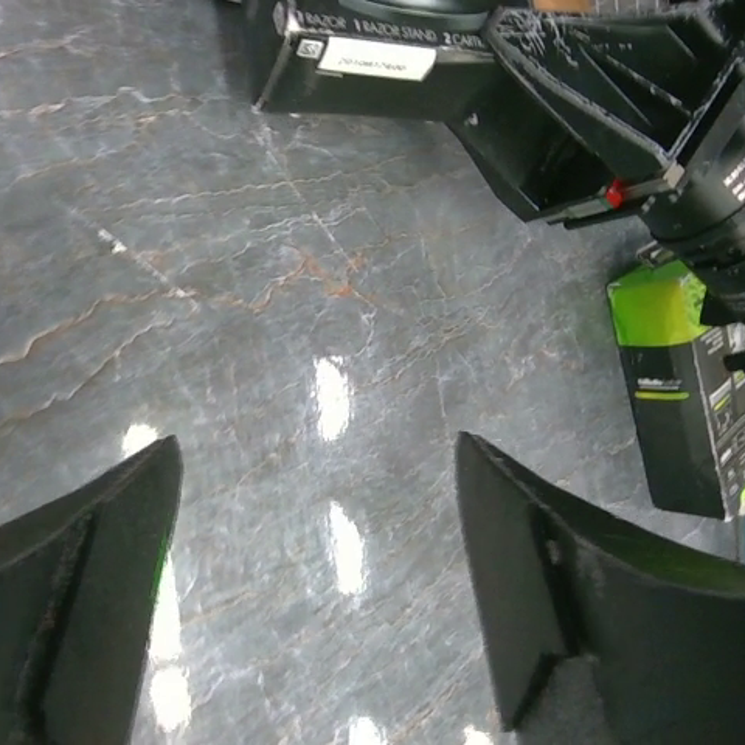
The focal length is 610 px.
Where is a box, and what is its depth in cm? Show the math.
Pixel: (706, 449)
Opposite edges: (669, 264), (723, 518)
Size in the image = sqrt((723 - 669)^2 + (518 - 264)^2) = 260 px
Physical size: about 18.5 cm
Depth = focal length * physical size / size in the image = 610 * 18.5 / 260 = 43.4 cm
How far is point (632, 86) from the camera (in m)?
0.225
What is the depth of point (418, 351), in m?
0.332
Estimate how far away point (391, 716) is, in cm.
31.9
